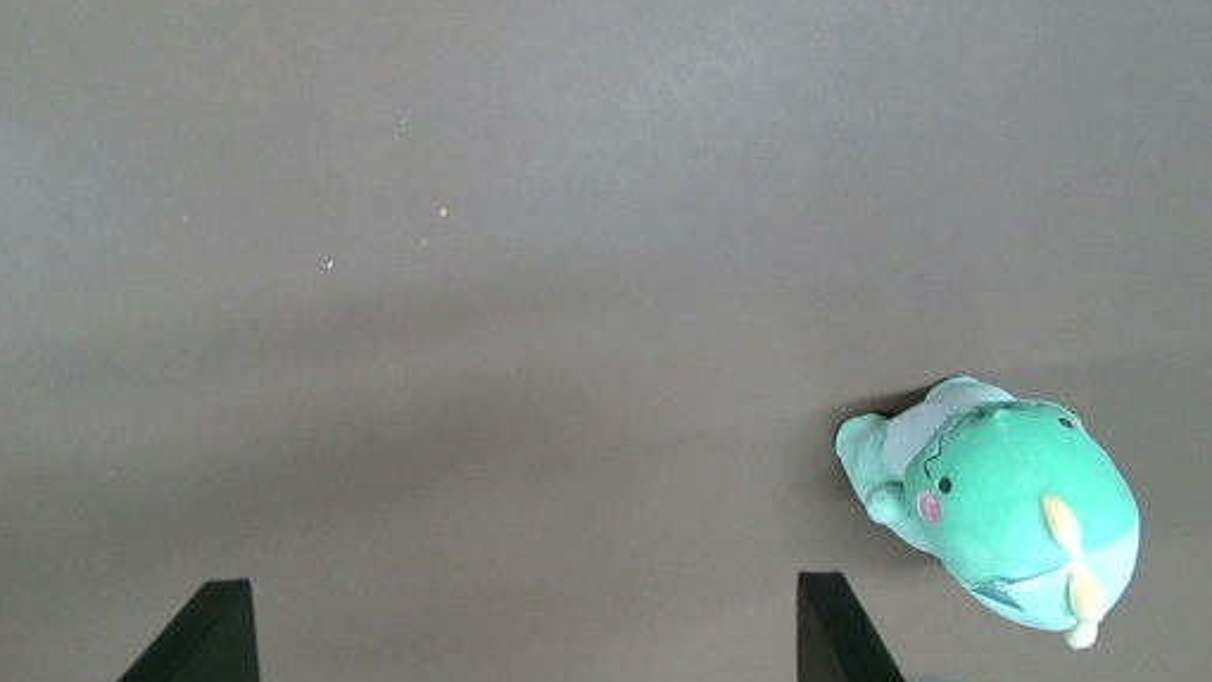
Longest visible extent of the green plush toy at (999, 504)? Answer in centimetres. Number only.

15.2

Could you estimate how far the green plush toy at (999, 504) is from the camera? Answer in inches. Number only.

17.0

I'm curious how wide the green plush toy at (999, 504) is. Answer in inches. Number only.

3.9

